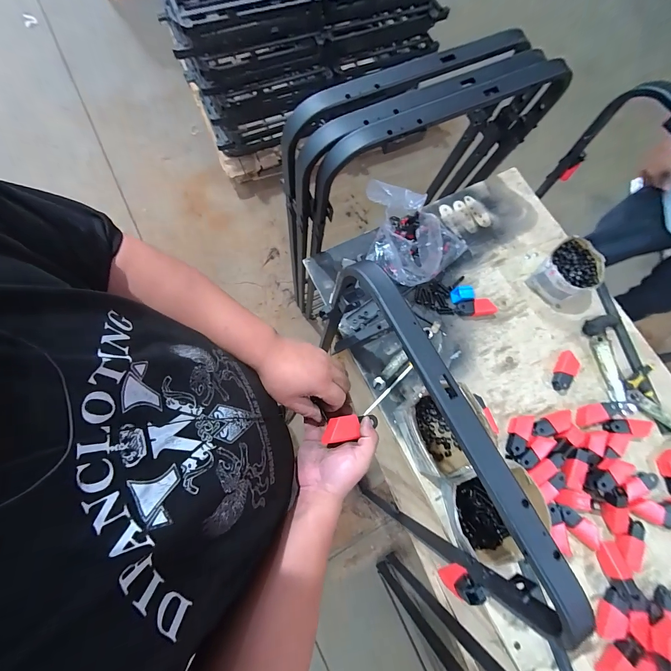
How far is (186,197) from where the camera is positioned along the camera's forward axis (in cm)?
179.6

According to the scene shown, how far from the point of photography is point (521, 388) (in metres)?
0.685

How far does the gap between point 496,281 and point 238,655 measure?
31.00 inches

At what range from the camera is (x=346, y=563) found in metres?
1.277

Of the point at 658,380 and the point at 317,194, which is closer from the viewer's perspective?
the point at 317,194

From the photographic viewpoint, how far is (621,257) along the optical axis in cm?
106.0

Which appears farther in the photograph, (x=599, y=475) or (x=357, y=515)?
(x=357, y=515)

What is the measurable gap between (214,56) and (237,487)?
1.584 meters

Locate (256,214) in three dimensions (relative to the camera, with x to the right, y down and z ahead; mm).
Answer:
(-447, -678, 1742)

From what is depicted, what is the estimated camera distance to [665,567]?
62.5 centimetres

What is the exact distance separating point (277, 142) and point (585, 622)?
1.922 m

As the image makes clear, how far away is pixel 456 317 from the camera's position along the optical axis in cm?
71.3

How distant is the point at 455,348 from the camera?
69.8 centimetres

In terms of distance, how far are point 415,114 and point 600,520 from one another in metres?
0.850

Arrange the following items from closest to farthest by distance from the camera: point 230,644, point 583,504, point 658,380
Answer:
point 230,644
point 583,504
point 658,380

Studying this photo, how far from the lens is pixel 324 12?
46.34 inches

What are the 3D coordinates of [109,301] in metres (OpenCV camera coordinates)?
(-0.187, -0.028, 0.257)

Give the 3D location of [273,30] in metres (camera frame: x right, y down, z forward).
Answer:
(-0.244, -1.189, 1.207)

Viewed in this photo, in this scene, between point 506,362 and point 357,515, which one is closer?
point 506,362

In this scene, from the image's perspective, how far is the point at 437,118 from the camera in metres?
0.474

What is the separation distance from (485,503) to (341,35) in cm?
175.5

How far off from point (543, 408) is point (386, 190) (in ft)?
1.941

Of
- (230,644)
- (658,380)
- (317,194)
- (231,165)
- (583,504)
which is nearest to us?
(230,644)
